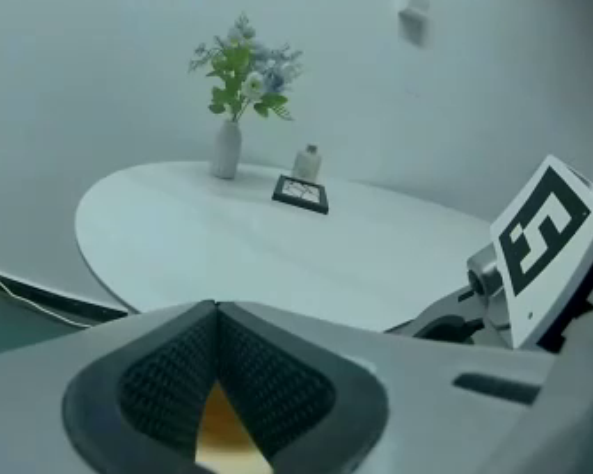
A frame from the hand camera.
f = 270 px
Out of pixel (70, 116) and pixel (174, 382), which one is the farther away? -> pixel (70, 116)
At what distance from the camera does pixel (361, 286) appear? -> 351mm
How far do you reckon pixel (98, 187) is from pixel (126, 160)? -> 353mm
